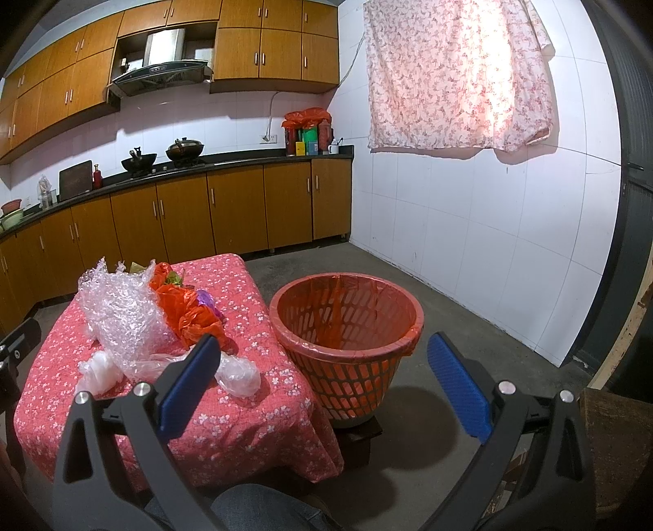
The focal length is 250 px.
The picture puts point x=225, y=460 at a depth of 0.213 metres.
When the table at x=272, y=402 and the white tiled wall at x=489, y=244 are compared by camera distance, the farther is the white tiled wall.
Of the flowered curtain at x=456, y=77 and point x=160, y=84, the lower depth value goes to the flowered curtain at x=456, y=77.
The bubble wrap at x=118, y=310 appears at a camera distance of 0.248 metres.
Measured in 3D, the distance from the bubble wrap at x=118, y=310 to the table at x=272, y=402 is 0.236 metres.
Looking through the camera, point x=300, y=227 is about 1.986 metres away.
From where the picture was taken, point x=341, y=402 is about 0.407 metres away.
